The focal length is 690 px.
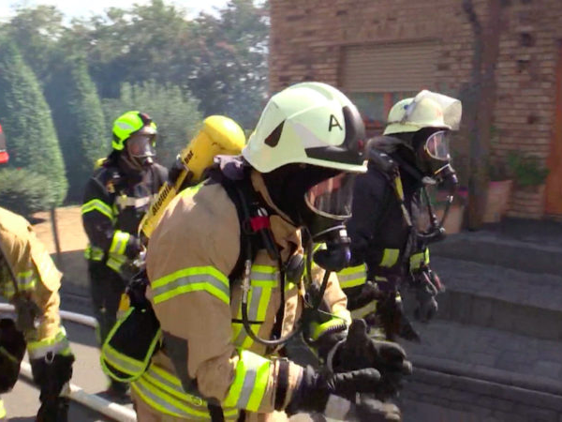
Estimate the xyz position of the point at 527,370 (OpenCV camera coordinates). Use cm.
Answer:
(199, 129, 571)

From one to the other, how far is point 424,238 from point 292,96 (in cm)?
237

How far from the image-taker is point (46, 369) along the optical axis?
2.71 meters

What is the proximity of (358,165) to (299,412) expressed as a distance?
80 centimetres

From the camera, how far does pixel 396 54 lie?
10.1m

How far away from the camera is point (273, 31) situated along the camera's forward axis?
1142cm

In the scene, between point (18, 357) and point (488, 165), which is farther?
point (488, 165)

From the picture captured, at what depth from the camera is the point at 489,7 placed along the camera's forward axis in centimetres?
837

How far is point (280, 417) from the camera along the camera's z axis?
2.60 metres

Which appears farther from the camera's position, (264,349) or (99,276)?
(99,276)

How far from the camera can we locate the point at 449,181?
14.5 feet

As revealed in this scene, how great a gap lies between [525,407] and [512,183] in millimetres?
4328

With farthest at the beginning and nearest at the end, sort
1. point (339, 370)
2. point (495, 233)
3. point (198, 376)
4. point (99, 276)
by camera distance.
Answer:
1. point (495, 233)
2. point (99, 276)
3. point (339, 370)
4. point (198, 376)

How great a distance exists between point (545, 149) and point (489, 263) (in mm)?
1846

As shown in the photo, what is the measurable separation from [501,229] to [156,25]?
16.3 meters

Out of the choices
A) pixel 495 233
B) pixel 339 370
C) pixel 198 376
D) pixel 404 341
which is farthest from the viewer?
pixel 495 233

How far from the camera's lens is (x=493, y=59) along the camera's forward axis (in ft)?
28.1

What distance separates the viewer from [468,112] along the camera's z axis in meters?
8.55

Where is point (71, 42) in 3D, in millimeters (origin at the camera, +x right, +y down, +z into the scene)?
(-6695, -5382, 21825)

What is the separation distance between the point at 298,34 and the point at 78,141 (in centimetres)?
640

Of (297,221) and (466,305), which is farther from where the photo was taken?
(466,305)

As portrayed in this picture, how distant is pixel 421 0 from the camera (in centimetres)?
958

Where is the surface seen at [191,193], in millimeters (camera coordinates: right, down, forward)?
(-288, -56, 2214)
